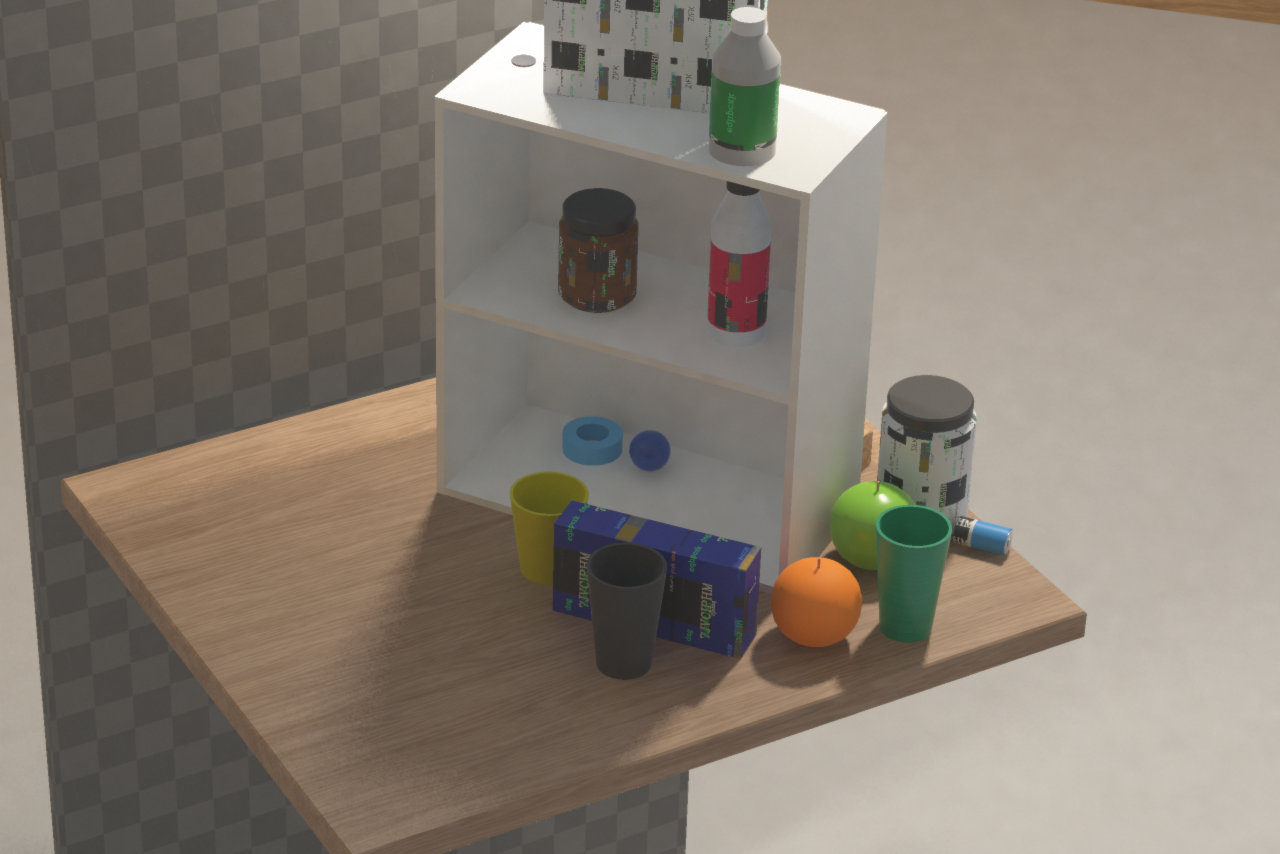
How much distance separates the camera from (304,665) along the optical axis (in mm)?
3132

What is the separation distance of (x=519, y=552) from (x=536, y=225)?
1.087 ft

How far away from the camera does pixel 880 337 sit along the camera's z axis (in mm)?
5258

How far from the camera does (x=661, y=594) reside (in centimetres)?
309.3

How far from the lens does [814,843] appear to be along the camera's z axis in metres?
4.265

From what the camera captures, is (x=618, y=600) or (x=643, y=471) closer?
(x=618, y=600)

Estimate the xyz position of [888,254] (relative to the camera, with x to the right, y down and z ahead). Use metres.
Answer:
(0.383, -0.266, 5.466)

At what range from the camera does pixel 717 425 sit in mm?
3394

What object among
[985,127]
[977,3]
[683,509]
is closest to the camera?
[683,509]

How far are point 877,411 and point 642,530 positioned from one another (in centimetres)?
196.6

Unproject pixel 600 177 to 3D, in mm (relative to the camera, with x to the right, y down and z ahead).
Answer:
(-37, -233, 3313)

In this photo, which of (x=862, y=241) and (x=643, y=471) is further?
(x=643, y=471)

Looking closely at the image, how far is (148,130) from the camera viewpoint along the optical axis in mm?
3294

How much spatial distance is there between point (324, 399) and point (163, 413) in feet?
0.578

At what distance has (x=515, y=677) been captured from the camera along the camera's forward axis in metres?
3.125

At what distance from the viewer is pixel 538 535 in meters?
3.209

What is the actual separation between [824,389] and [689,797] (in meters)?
1.255
